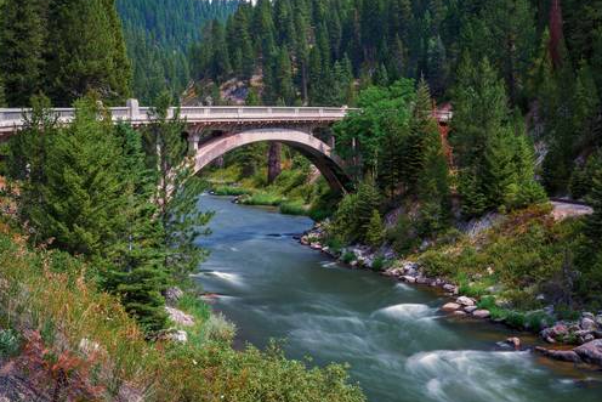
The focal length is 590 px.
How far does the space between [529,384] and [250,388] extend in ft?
41.9

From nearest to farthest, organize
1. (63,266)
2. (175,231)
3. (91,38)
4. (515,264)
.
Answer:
(63,266) < (175,231) < (515,264) < (91,38)

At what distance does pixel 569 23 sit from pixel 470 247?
124 feet

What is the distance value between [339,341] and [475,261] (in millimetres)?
12239

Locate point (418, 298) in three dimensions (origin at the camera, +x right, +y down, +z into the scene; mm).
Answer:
(6194, 5147, 31491)

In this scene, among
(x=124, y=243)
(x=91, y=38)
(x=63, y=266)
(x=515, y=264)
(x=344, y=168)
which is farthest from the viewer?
(x=344, y=168)

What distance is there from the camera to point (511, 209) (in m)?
35.7

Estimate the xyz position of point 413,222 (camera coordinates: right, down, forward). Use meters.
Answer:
(7.45, 1.46, 39.55)

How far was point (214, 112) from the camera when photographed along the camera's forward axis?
134 feet

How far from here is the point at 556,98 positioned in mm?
47129

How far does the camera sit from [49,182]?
19221 mm

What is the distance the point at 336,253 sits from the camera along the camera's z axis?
42655mm

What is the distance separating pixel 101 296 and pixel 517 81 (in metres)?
57.6

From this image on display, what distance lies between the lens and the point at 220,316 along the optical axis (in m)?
24.8

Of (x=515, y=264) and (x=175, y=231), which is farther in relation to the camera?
(x=515, y=264)

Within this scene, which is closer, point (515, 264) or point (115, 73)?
point (515, 264)

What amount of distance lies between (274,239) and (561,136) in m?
22.7

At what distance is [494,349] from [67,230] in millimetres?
16792

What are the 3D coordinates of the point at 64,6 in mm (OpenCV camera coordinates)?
(-17104, -14072, 42121)

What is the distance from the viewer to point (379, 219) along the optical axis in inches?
1635

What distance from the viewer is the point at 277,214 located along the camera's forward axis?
64.9 m

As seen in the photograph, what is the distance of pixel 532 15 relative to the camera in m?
66.0

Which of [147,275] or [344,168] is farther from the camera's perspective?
[344,168]
